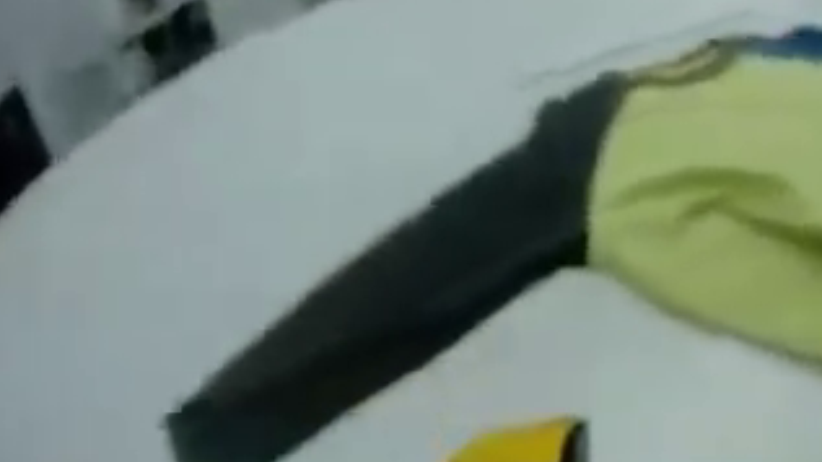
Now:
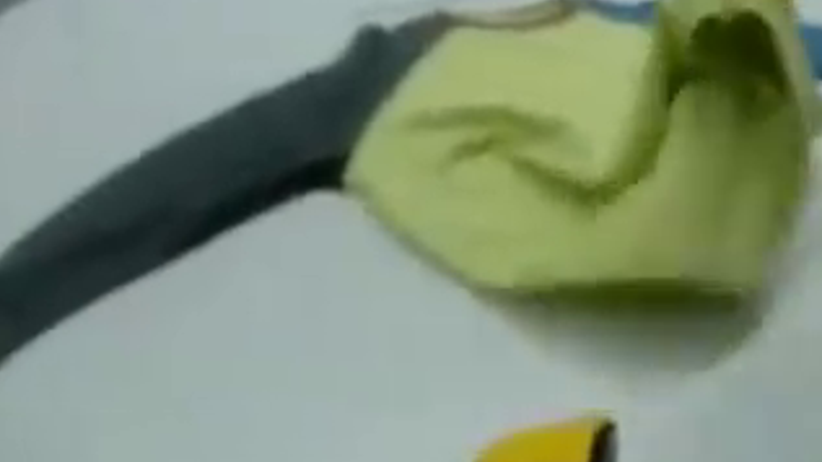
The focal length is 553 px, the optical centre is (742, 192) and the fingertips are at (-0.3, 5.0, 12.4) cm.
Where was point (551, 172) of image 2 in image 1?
[780, 224]
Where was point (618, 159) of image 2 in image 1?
out of view
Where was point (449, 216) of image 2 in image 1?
[705, 280]
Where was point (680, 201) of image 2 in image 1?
out of view
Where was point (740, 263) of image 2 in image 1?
out of view
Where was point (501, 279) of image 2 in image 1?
[776, 334]
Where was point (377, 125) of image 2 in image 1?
[600, 201]
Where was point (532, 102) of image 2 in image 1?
[737, 157]
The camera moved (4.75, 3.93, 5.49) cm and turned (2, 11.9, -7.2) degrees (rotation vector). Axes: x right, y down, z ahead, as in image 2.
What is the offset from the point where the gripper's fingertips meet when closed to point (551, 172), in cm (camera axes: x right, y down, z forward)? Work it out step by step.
Match in image 1: (780, 224)
Lens distortion: too large to triangulate
Estimated depth ~ 27.0 cm
Right of the camera ~ -9.8 cm
Down from the camera ~ -1.0 cm
From the fingertips = (right, down, depth) - fingertips = (-9.8, -1.0, 27.0) - (-0.3, 5.0, 12.4) = (-9.5, -6.0, 14.6) cm
If I closed now, would that point be between the fingertips? no
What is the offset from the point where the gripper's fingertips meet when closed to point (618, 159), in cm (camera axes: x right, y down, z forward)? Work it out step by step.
Match in image 1: out of view, so can't triangulate
Estimated depth ~ 26.1 cm
Right of the camera ~ -6.0 cm
Down from the camera ~ -1.6 cm
From the fingertips = (right, down, depth) - fingertips = (-6.0, -1.6, 26.1) - (-0.3, 5.0, 12.4) = (-5.7, -6.6, 13.7) cm
If I closed now, would that point be between the fingertips? no
